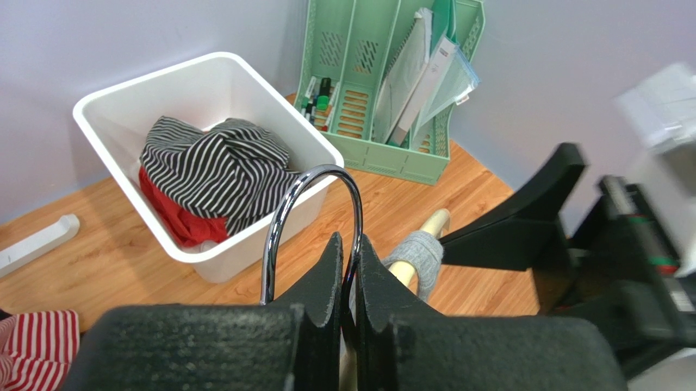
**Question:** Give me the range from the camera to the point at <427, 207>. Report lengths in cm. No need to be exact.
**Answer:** 73 cm.

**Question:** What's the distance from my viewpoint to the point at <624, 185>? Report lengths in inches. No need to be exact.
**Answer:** 7 in.

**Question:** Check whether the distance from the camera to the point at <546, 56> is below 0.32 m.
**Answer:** No.

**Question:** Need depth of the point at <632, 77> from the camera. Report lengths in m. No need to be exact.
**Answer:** 0.56 m.

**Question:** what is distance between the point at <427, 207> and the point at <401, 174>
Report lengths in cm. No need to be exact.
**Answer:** 9 cm.

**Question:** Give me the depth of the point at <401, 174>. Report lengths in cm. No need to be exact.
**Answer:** 75 cm.

